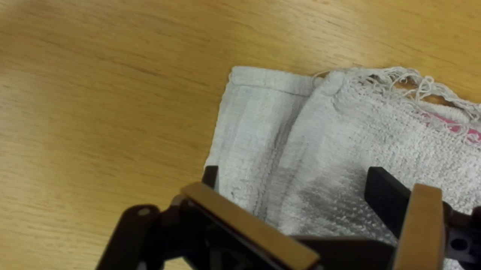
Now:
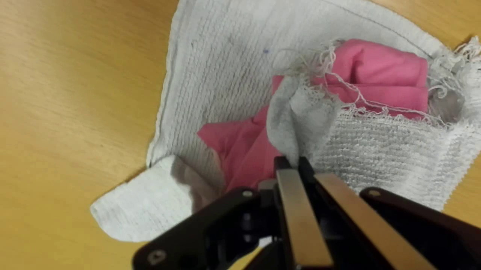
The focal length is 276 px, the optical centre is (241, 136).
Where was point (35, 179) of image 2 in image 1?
out of view
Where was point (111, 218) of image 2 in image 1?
out of view
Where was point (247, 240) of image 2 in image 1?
on the gripper
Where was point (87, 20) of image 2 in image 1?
[89, 190]
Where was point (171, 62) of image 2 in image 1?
hidden
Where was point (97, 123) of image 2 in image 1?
out of view
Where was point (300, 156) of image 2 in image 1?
moved
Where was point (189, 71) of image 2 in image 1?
hidden
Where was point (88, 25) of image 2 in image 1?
[90, 196]
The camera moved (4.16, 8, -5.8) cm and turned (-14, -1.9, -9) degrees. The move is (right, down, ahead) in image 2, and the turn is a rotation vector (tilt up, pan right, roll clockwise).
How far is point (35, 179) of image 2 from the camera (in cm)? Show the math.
Same point in image 1: out of view, so can't triangulate
Estimated depth ~ 32.8 cm
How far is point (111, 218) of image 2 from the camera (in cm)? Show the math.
Same point in image 1: out of view, so can't triangulate
Estimated depth ~ 33.0 cm
